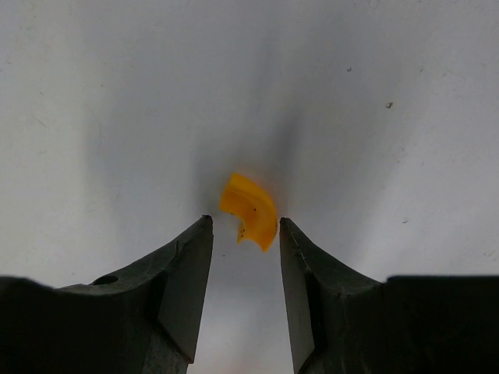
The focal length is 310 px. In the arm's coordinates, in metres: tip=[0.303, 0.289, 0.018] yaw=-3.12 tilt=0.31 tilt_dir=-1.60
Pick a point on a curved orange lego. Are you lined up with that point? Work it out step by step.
Curved orange lego: pixel (245, 200)
Spot straight below the gripper: (245, 223)
Error right in the picture ≈ 0.000 m
Error up in the picture ≈ 0.013 m
Picture right, in the arm's axes = (cos(yaw), sin(yaw)) = (cos(-3.12), sin(-3.12)) = (-1.000, -0.022)
Picture up, in the arm's axes = (-sin(yaw), cos(yaw)) = (0.022, -1.000)
Move = error right × picture right + error up × picture up = 0.000 × (-1.000, -0.022) + 0.013 × (0.022, -1.000) = (0.000, -0.013) m
Goal = tip + move = (0.303, 0.289) + (0.000, -0.013) = (0.303, 0.276) m
Distance to move = √(0.000² + (-0.013)²) = 0.013 m
Lined up (within 0.02 m)? 0.013 < 0.02, so yes
